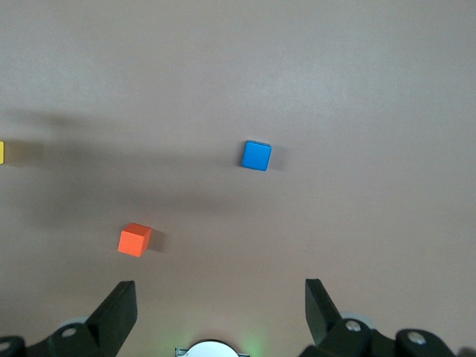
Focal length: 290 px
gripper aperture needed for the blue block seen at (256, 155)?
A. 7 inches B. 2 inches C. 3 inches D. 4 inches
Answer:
B. 2 inches
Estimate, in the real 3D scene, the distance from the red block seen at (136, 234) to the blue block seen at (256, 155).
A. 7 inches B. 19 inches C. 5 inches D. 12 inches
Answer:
D. 12 inches
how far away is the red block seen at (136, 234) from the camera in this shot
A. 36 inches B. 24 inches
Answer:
B. 24 inches
